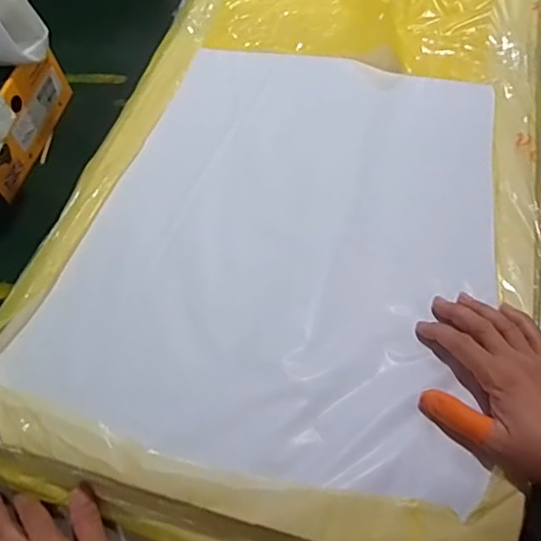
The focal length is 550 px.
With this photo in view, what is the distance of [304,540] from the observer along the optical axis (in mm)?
408

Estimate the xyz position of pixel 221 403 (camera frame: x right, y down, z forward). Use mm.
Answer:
(-40, 105, 454)

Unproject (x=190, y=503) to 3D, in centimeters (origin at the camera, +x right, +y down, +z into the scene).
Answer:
(-5.9, 16.9, 42.2)

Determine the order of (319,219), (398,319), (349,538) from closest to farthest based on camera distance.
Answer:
(349,538) < (398,319) < (319,219)

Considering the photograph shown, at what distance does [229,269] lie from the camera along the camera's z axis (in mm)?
516

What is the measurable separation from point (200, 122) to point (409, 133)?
227 millimetres

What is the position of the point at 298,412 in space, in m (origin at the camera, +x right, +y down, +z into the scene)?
(0.022, 0.110, 0.448)

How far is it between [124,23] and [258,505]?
90.0 centimetres

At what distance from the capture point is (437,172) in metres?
0.55

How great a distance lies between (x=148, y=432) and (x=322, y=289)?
0.19m

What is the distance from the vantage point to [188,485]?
16.51 inches

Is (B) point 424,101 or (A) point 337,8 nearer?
(B) point 424,101

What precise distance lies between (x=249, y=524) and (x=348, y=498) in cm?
7.3

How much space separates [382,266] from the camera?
1.686ft

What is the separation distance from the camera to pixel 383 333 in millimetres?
483

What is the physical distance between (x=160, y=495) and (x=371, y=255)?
26.8 cm

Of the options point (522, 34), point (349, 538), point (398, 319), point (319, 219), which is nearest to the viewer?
point (349, 538)

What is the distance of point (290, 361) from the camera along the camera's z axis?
0.47 meters

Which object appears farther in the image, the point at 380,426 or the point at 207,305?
the point at 207,305

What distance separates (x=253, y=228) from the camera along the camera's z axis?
1.767 feet

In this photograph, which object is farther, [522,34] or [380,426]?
[522,34]

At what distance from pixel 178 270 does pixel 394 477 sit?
25.1 centimetres

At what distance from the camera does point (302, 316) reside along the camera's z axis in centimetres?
49.2
